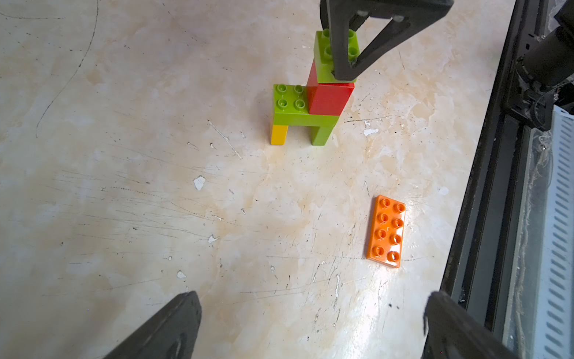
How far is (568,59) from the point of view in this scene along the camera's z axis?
0.940 ft

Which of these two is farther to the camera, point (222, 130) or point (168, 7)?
point (168, 7)

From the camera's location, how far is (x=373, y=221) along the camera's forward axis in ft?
0.82

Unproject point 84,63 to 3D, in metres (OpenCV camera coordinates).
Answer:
(-0.226, -0.123, 0.292)

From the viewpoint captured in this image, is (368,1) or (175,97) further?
(175,97)

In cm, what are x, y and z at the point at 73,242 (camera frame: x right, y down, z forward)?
(-18.1, 5.0, 22.9)

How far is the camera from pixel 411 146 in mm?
293

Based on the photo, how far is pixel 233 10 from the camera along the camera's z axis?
345mm

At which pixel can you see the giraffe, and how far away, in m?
(309, 108), 0.220 m

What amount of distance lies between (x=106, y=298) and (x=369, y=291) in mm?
226

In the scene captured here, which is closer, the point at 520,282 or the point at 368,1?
the point at 368,1

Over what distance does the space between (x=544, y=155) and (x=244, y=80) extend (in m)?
0.41

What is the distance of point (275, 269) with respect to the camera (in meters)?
0.23

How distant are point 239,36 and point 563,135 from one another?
47.9 centimetres

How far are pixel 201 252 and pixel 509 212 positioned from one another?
0.35m

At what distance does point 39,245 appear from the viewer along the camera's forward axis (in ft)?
0.74

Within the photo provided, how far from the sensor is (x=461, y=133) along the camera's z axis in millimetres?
308

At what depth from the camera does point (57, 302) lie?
21.3cm
